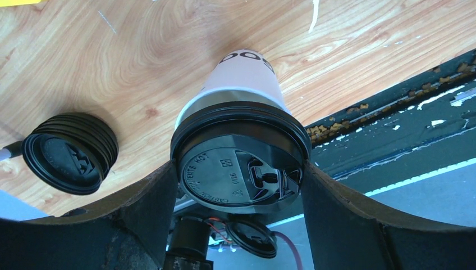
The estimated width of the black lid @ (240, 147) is 0.080 metres.
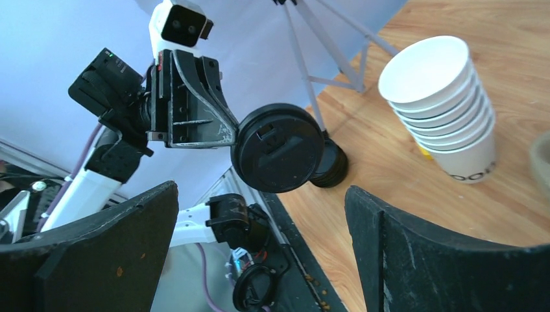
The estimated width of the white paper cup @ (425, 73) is 0.088 metres.
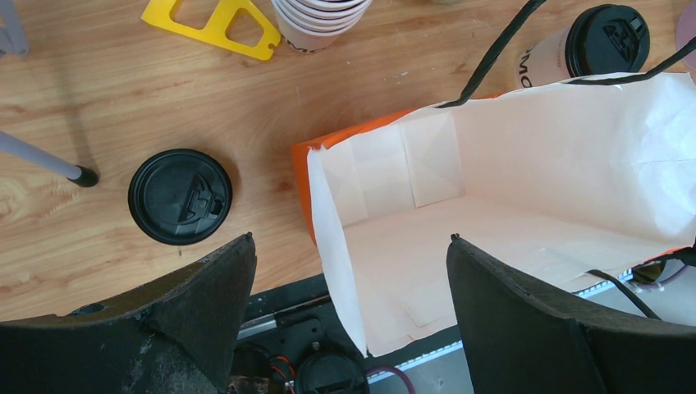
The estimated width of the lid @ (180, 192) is 0.094 metres.
